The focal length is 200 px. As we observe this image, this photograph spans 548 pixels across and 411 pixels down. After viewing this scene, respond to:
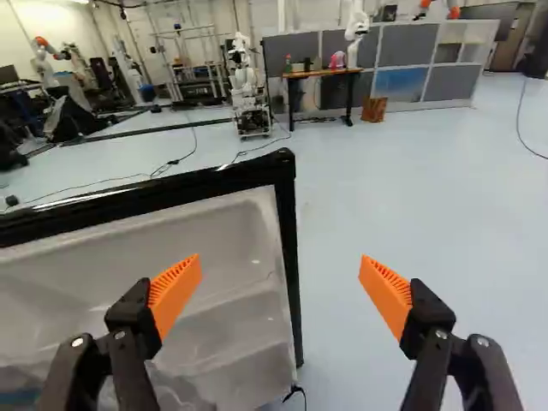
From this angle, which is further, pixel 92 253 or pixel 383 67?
pixel 383 67

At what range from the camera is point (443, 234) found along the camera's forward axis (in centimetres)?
122.7

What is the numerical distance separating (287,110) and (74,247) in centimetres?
361.5

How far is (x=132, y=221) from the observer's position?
0.780ft

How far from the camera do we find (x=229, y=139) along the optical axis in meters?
2.96

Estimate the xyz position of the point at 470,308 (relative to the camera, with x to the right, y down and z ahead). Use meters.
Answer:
(0.804, 0.403, 0.860)

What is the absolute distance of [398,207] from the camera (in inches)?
57.64

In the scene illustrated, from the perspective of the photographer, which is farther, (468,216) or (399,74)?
(399,74)

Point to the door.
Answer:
[288, 248]

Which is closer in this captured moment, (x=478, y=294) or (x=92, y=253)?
(x=92, y=253)

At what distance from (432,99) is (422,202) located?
3.07 m

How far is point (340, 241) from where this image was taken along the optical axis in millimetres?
1235

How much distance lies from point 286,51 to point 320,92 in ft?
2.48

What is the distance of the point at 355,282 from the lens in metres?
1.00

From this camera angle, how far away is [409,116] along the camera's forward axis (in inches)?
127.47

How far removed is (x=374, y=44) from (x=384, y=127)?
4.115 feet

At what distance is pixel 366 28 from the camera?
237.6 centimetres

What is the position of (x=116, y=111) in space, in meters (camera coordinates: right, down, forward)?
(-4.733, -2.937, 5.703)
